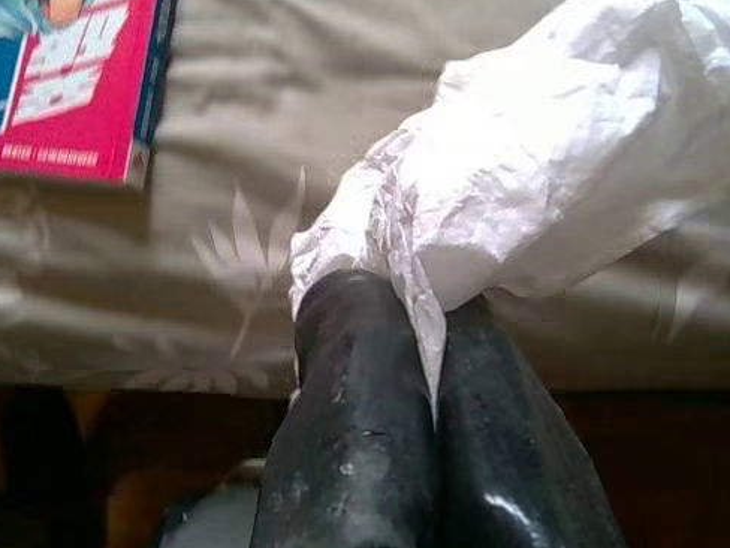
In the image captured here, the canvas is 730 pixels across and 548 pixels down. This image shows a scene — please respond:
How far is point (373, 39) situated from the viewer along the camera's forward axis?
25.0 cm

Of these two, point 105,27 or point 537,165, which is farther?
point 105,27

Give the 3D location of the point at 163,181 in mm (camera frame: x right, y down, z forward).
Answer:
(-82, -37, 245)

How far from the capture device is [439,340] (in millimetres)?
65

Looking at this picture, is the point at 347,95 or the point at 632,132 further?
the point at 347,95

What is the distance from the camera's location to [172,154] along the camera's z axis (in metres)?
0.244

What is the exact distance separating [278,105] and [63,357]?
0.157 m

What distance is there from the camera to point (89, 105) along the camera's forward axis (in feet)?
0.773

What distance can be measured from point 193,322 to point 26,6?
144 millimetres

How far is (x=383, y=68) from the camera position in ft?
0.821

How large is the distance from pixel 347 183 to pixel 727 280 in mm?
221

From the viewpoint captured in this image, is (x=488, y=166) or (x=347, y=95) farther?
(x=347, y=95)

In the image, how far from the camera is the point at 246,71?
243 millimetres

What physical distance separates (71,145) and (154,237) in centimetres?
4.7

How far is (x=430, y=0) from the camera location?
0.252 meters

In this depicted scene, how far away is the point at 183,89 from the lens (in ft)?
0.795

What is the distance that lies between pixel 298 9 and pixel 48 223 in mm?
136

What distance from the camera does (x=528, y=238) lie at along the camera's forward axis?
0.248 ft

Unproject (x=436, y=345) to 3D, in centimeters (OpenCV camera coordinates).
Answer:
(0.8, 0.8, 6.5)

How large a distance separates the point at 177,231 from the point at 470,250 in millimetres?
199

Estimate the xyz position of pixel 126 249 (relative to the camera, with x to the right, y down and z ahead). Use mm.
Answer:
(-100, -10, 251)
